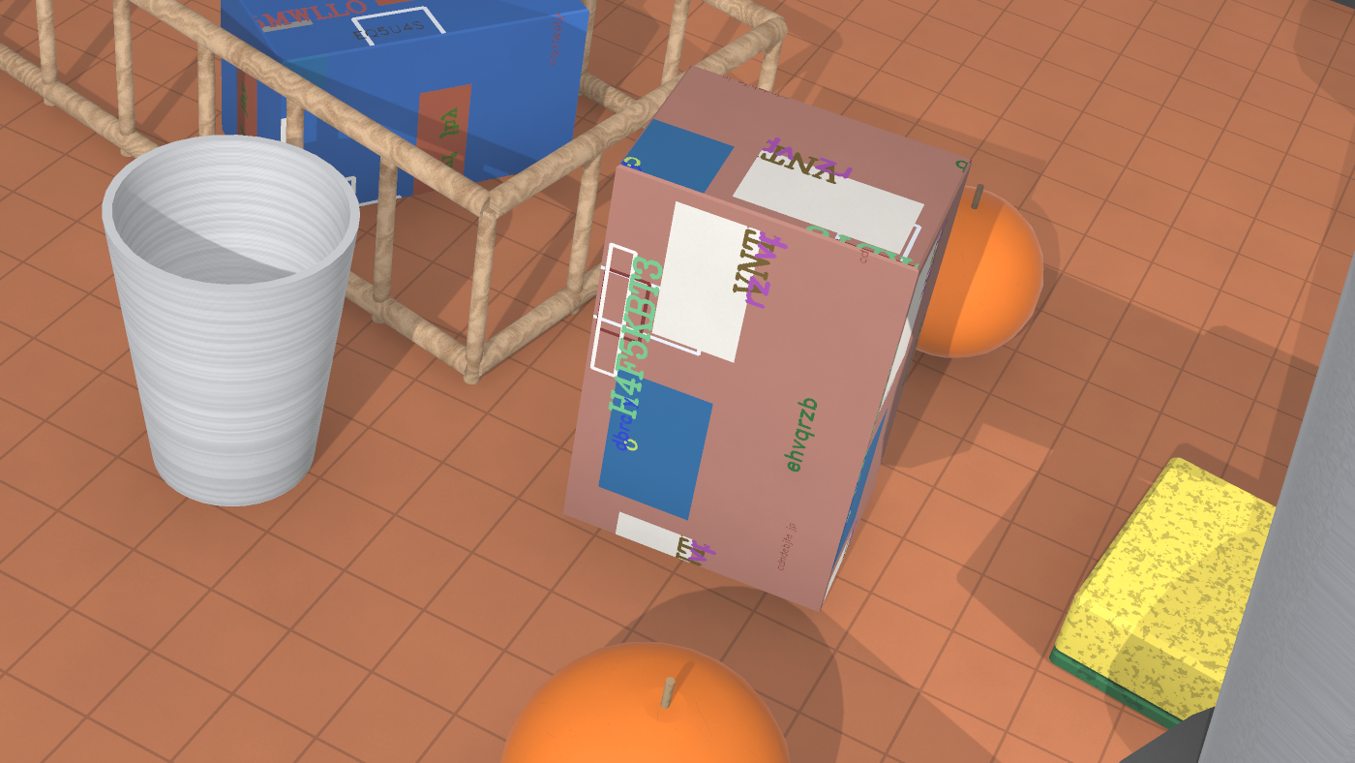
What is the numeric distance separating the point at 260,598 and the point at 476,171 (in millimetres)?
239

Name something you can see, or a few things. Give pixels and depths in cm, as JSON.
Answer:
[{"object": "cup", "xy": [231, 342], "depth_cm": 60.6}, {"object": "box", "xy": [755, 330], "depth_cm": 60.5}]

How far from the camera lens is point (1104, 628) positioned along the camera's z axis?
647 mm

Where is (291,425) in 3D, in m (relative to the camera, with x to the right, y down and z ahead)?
(-0.126, 0.014, 0.649)

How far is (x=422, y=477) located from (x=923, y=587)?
0.178 m

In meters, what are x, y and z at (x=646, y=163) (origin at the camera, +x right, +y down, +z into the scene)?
(-0.009, -0.065, 0.589)

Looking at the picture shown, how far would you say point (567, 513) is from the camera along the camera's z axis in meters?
0.685

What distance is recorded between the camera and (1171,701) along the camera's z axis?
64.7 cm

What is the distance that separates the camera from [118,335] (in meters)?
0.720

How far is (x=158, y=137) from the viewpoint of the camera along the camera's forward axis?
80.9 cm

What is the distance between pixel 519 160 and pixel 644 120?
10.8 cm

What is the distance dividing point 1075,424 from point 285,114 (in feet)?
1.059

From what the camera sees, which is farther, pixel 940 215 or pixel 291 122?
pixel 291 122

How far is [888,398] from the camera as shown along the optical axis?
2.060 feet

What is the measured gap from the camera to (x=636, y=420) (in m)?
0.646

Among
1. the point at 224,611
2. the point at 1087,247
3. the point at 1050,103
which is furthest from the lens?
the point at 1050,103

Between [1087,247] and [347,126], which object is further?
[1087,247]

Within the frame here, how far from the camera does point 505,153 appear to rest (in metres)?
0.815
